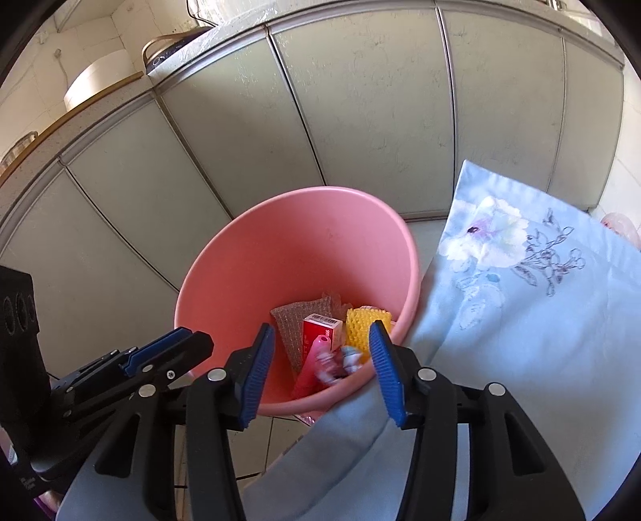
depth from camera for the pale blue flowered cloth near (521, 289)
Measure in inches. 5.2 in
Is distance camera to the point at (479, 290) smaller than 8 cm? Nope
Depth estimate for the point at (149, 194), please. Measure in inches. 19.8 in
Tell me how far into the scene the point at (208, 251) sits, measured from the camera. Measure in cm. 25.2 cm
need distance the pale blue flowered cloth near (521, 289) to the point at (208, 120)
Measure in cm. 75.9 cm
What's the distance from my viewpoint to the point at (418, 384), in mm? 71 mm
